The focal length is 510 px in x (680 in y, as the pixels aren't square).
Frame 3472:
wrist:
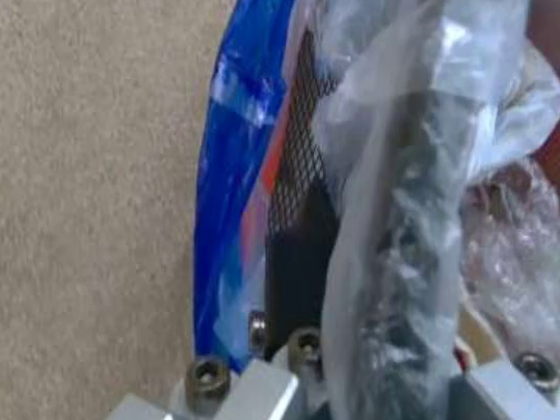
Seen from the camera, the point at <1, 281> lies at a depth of thirty-two centimetres.
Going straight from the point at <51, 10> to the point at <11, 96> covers five centimetres.
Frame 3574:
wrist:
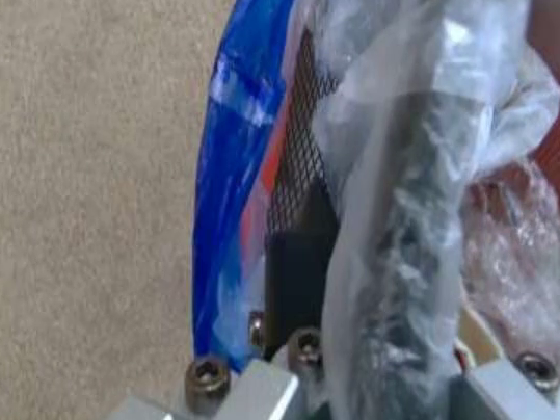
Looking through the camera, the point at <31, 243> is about thirty-five centimetres away.
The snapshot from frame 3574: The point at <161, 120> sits forty centimetres from the camera.
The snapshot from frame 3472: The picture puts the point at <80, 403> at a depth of thirty-four centimetres.
